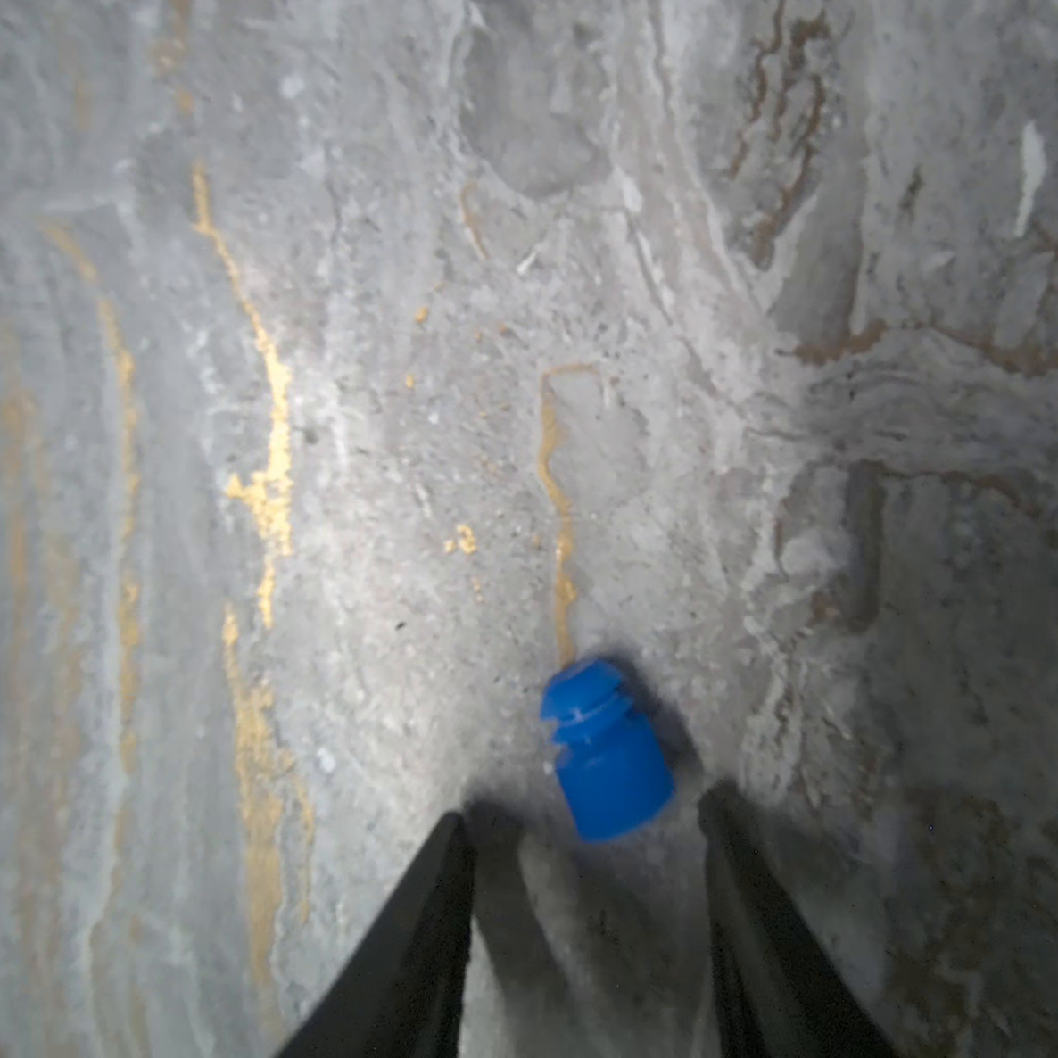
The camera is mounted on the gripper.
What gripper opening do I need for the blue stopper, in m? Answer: 0.015
